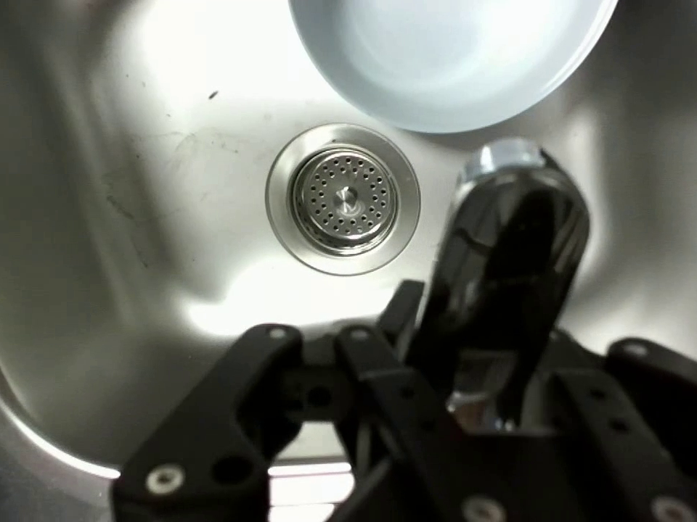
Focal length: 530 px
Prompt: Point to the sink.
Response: (35, 304)

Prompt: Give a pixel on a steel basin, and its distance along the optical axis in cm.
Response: (181, 196), 42 cm

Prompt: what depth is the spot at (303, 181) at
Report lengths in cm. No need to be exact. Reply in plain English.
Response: The camera sees the spot at (303, 181) at a depth of 40 cm.

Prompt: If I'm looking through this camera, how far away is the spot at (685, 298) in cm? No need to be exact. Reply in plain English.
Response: The distance from the camera to the spot at (685, 298) is 28 cm.

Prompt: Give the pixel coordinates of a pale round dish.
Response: (451, 64)

